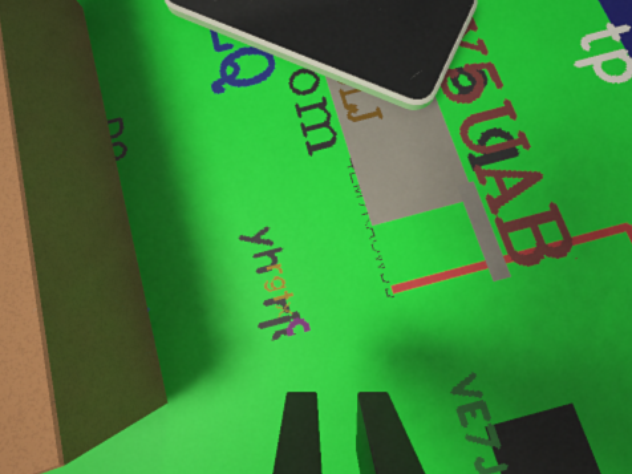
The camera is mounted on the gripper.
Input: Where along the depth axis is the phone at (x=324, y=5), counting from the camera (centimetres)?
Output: approximately 19.7 cm
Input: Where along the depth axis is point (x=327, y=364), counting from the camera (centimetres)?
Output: approximately 17.3 cm
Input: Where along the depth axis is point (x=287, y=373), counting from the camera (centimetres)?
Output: approximately 17.2 cm
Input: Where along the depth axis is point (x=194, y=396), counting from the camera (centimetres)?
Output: approximately 17.1 cm
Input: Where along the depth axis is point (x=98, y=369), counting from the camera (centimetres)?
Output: approximately 12.9 cm
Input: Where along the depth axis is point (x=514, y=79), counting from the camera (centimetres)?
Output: approximately 19.6 cm
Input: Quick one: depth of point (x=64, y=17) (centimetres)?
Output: approximately 18.2 cm
